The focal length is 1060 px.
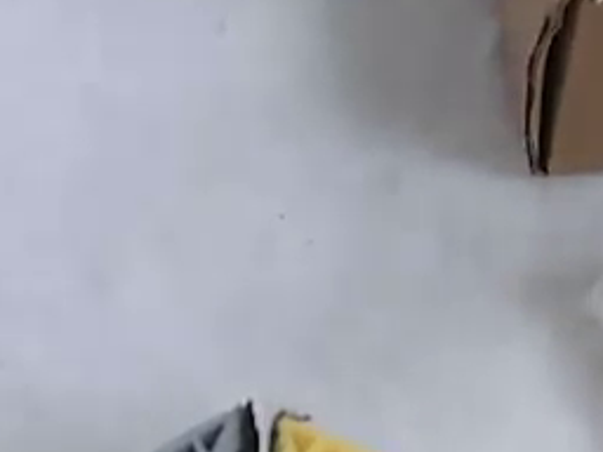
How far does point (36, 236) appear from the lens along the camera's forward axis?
198mm

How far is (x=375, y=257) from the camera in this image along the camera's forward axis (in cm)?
18.9

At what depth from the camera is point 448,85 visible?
20.5 centimetres

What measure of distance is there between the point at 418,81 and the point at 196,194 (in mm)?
48

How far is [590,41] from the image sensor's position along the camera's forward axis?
0.152 m

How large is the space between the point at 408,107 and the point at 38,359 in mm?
82

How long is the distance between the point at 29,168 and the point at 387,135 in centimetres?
6.9

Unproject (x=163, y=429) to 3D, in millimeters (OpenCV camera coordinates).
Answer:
(-23, 34, 178)

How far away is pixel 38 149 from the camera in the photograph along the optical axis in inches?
8.14

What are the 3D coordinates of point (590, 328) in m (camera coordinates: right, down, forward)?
(0.049, 0.017, 0.179)

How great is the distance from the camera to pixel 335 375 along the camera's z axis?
0.180 m

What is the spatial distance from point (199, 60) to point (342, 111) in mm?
32

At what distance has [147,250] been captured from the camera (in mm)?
194

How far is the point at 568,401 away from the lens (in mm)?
174

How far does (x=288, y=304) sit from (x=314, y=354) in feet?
0.034

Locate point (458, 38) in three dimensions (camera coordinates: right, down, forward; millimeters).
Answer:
(31, -37, 210)

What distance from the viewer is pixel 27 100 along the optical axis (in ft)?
0.698
